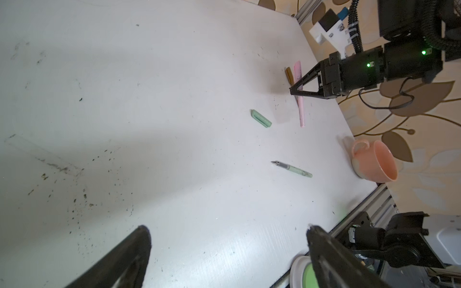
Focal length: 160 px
Operator: Moving the pink pen at (301, 109) horizontally to reach the orange mug: right or left?
Robot: right
Operator: Going from the orange mug at (373, 161) to the green pen at (288, 167), what are the camera-frame left/right, up/down and forward/back distances? Roughly is fine.
Robot: 27cm to the left, then 1cm down, then 7cm back
Operator: If the robot picked up the pink pen at (301, 109) and carried it over to the orange mug, would it move up or down in the image?
Robot: down
Operator: Is the orange mug less than 10cm wide? Write 1 for yes and 0 for no.
Robot: 0
